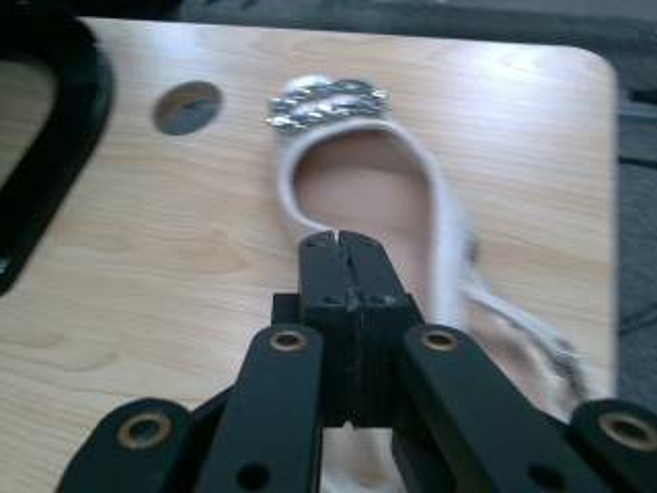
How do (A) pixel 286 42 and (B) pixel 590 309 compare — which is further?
(A) pixel 286 42

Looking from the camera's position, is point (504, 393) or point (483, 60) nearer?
point (504, 393)

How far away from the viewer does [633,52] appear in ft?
3.90

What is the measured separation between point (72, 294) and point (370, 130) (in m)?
0.18

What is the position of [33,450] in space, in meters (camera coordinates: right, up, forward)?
(-0.134, -0.093, 0.194)

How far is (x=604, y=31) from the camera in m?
1.24

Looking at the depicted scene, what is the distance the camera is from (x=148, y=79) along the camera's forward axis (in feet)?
1.02

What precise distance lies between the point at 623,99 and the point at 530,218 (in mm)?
1189

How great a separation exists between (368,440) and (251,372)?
13.6 centimetres

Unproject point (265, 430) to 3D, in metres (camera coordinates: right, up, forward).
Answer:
(-0.008, -0.023, 0.055)

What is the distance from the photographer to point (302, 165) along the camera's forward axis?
0.789ft

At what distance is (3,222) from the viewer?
24.5 centimetres

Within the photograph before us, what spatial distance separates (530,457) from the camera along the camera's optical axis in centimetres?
5.2

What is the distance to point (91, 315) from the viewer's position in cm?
22.4

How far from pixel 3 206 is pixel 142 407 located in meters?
0.26

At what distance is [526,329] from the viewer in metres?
0.19

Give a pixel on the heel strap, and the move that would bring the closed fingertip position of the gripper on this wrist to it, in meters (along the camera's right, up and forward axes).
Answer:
(524, 329), offset (0.080, -0.028, 0.079)

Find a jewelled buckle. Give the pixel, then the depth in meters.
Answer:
[329, 101], 0.225 meters
